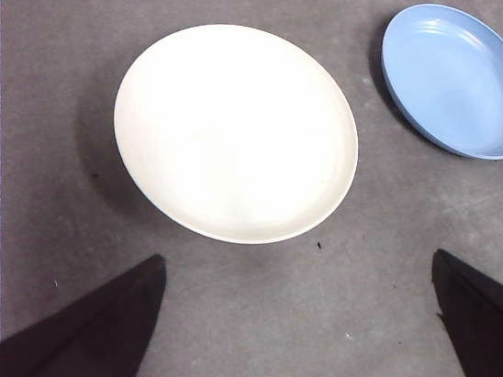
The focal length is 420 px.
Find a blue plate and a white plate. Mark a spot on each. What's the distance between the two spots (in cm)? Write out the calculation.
Blue plate: pixel (459, 80), depth ≈ 48.9 cm
White plate: pixel (236, 134), depth ≈ 36.6 cm
Difference across the image ≈ 25.3 cm
Depth difference = 48.9 - 36.6 = 12.3 cm
Total distance = √(difference across the image² + depth difference²) = √(25.3² + 12.3²) = 28.1 cm
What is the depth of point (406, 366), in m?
0.334
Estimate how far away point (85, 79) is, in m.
0.342
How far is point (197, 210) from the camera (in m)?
0.323
